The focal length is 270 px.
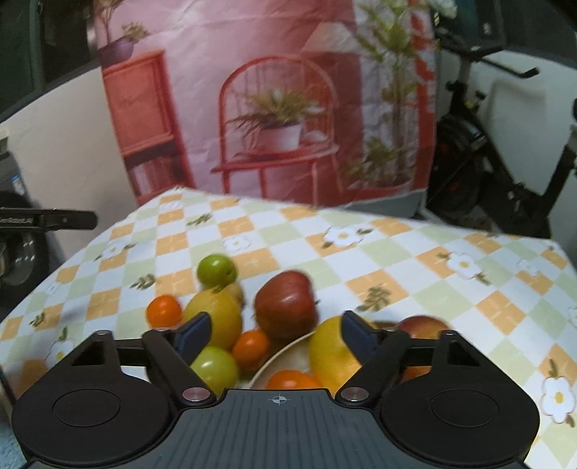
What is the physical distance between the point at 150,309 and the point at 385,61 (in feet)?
3.488

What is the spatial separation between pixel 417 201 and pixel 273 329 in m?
1.203

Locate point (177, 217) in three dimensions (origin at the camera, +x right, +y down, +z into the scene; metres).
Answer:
(-0.192, -0.069, 0.499)

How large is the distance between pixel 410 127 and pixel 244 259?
3.211 feet

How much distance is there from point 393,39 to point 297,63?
426mm

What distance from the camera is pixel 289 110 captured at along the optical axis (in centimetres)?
79.6

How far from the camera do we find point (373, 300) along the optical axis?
0.273 meters

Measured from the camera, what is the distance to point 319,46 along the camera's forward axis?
68.7 cm

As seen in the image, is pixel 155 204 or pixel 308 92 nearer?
pixel 155 204

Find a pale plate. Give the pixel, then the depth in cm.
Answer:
[289,346], 20.8 cm

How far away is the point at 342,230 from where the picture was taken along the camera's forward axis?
395 millimetres

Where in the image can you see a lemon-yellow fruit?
[216,318]

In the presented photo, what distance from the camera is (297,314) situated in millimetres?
212

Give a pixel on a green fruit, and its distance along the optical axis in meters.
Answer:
(216,270), 0.289 meters

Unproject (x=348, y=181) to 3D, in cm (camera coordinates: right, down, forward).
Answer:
(28.4, -27.5, 100.2)

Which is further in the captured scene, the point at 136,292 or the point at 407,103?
the point at 407,103

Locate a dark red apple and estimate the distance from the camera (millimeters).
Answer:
(286, 302), 216 millimeters

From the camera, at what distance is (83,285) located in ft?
1.138

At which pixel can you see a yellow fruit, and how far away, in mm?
[331,350], 176 mm

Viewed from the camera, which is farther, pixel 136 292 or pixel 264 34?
pixel 264 34

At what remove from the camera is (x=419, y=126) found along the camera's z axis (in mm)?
933

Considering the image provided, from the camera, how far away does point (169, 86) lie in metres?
0.647
